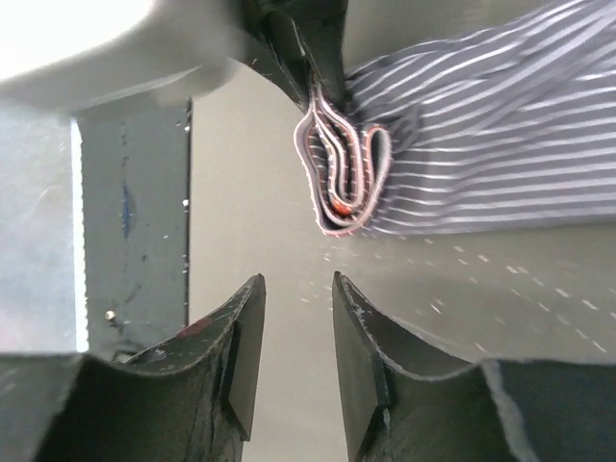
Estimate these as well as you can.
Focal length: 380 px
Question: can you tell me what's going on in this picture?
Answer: a gripper's black fingers point at a beige surface where a striped grey and white cloth lies, with its bunched-up end by another dark gripper-like part at the top.

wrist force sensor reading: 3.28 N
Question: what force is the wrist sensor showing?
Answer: 3.28 N

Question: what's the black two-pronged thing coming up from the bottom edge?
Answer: the robot's gripper fingers

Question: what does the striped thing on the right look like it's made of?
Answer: woven fabric

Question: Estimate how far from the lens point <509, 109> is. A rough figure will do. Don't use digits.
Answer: Seventeen centimetres.

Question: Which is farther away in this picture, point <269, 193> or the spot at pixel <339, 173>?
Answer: Point <269, 193>.

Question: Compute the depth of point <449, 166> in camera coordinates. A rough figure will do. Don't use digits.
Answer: Nineteen centimetres.

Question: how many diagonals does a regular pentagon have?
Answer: a regular pentagon has five diagonals.

